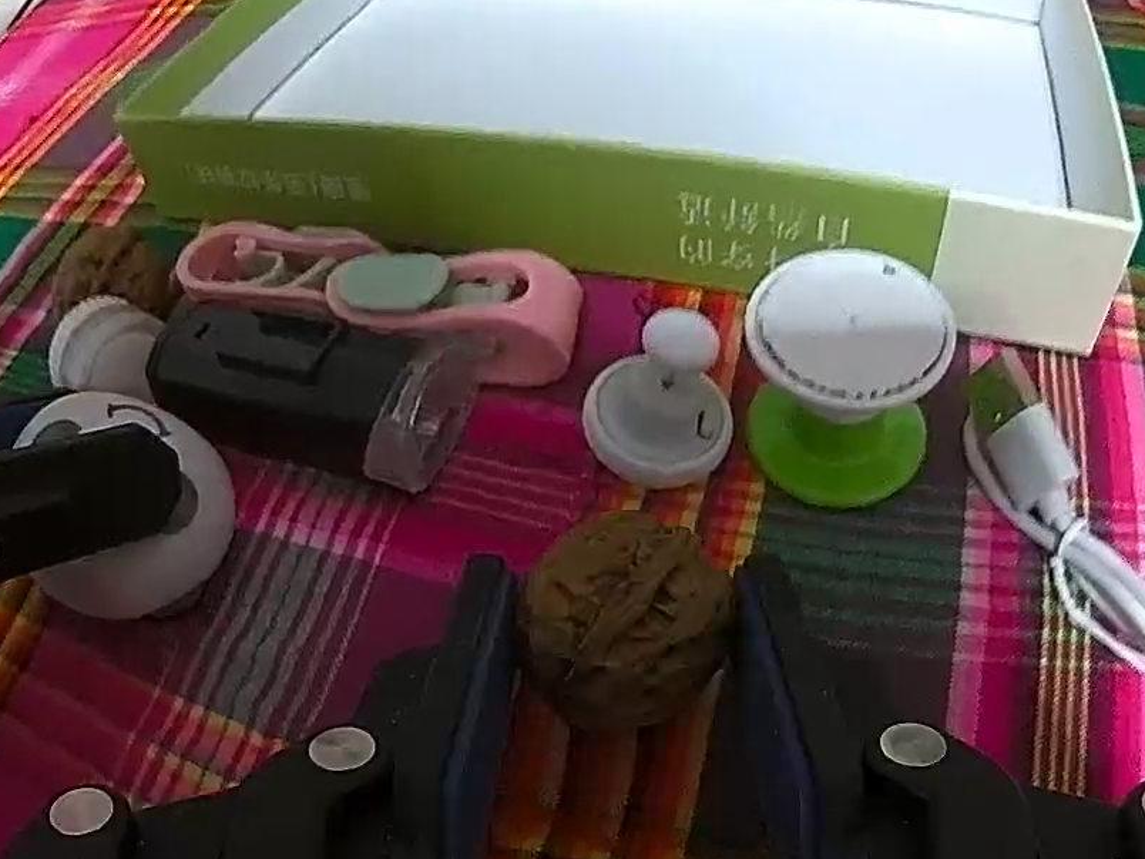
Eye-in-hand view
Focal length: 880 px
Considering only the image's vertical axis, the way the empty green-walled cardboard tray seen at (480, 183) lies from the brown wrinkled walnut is up.
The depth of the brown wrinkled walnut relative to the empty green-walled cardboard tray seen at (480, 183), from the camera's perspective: closer.
